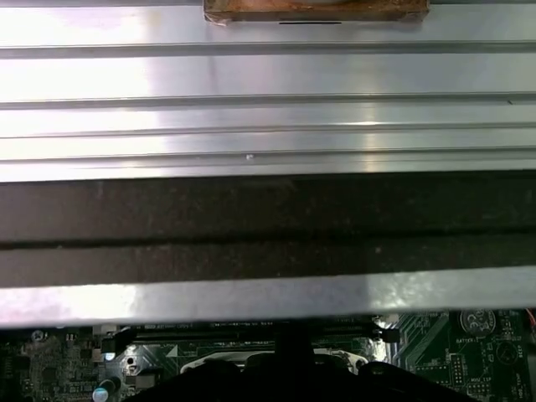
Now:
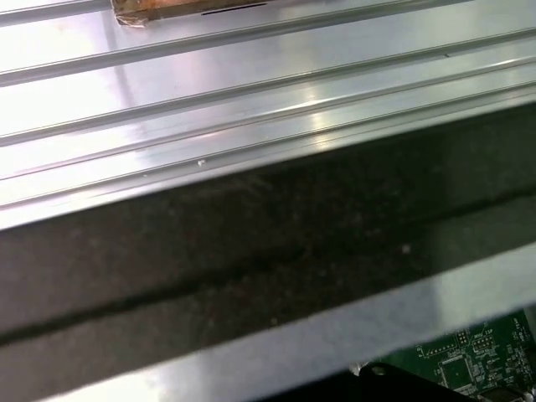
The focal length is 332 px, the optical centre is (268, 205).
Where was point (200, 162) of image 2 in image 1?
[248, 157]
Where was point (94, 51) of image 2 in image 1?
[173, 40]
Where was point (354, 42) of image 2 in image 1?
[420, 73]
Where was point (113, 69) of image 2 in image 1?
[187, 59]
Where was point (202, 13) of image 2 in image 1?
[279, 22]
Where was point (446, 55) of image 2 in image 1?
[509, 102]
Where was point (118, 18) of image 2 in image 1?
[205, 14]
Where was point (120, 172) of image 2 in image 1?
[175, 150]
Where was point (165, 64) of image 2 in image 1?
[237, 62]
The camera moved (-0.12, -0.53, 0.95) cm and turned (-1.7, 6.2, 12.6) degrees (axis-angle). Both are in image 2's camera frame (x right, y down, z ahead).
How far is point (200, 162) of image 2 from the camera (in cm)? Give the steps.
In image 1: (248, 157)
Lens distortion: small
Corrected for the turn = (248, 157) rotated by (1.7, -6.2, -12.6) degrees = (200, 156)
Shift in y = 156 − 162 = -6 px, too small to triangulate
Estimated depth ≈ 20.8 cm
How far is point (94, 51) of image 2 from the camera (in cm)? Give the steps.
In image 1: (173, 40)
Lens distortion: small
Corrected for the turn = (173, 40) rotated by (1.7, -6.2, -12.6) degrees = (94, 50)
Shift in y = 50 − 51 = -1 px, too small to triangulate
Estimated depth ≈ 20.5 cm
